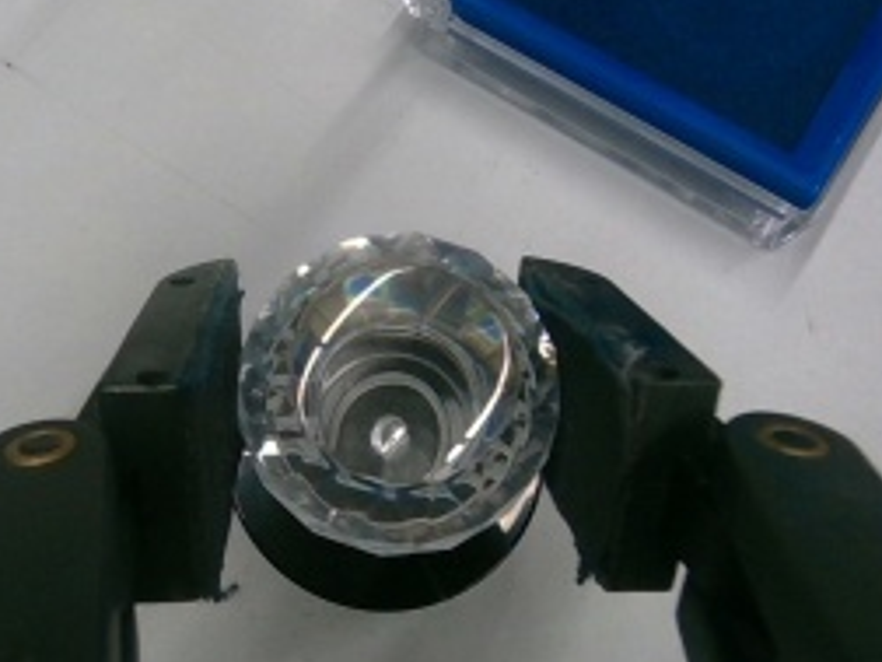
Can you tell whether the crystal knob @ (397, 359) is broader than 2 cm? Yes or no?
yes
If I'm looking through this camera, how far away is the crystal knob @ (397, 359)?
The depth is 0.098 m.
